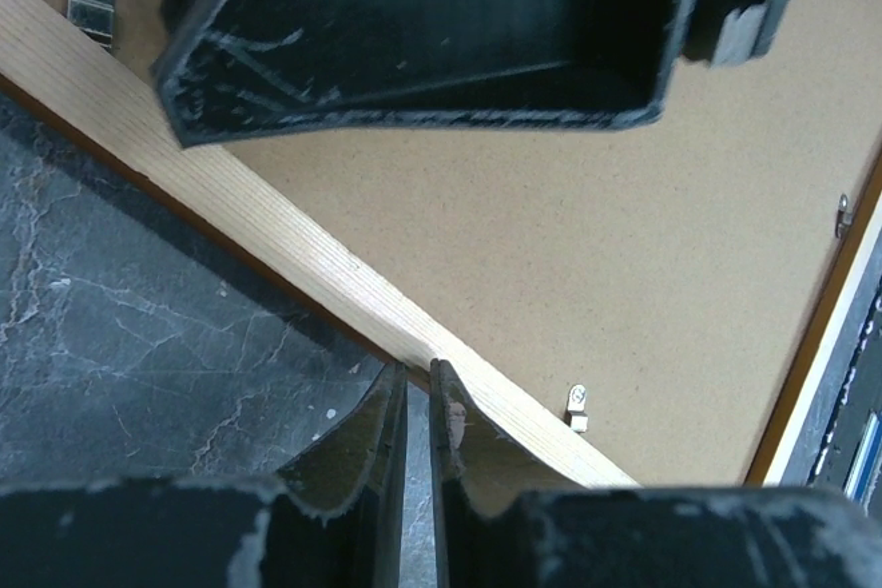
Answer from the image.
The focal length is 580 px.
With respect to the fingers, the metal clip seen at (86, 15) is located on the left.
